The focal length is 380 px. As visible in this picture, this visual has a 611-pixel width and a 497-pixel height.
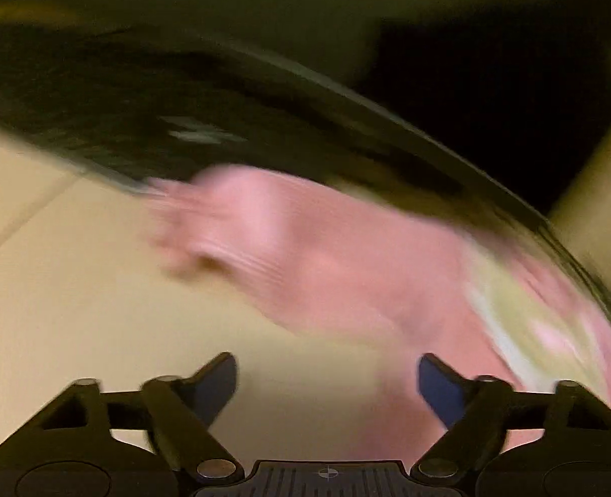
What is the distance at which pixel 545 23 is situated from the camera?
19.1cm

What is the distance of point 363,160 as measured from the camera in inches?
15.95

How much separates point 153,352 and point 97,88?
21.4cm

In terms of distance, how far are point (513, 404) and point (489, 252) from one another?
0.319 m

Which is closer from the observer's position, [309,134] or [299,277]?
[299,277]

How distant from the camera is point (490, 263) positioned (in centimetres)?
35.2

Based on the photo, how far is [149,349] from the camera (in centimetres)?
19.1

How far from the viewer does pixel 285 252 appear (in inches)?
9.43

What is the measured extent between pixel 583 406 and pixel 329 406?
0.533 feet

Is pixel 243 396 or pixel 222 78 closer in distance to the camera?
pixel 243 396

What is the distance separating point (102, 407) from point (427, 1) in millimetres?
277

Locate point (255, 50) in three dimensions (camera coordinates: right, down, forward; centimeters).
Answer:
(-3.9, -14.7, 25.3)

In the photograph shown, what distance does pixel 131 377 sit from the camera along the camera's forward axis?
0.175m

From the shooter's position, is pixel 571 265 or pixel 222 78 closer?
pixel 222 78

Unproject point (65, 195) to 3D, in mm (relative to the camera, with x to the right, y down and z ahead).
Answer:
(-172, -40, 230)

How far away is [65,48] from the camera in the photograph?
25.9 centimetres

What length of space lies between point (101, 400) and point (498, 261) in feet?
1.246

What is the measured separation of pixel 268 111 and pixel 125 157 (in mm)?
119

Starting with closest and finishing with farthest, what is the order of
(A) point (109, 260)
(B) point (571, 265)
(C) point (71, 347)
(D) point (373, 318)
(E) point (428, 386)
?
1. (E) point (428, 386)
2. (C) point (71, 347)
3. (A) point (109, 260)
4. (D) point (373, 318)
5. (B) point (571, 265)

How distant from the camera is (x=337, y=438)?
0.198 meters

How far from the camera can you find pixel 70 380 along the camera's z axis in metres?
0.158

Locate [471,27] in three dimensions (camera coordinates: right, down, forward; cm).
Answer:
(11.1, -15.4, 21.0)

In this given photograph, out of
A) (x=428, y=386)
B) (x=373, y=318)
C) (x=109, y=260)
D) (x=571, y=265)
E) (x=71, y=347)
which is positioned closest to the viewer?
(x=428, y=386)
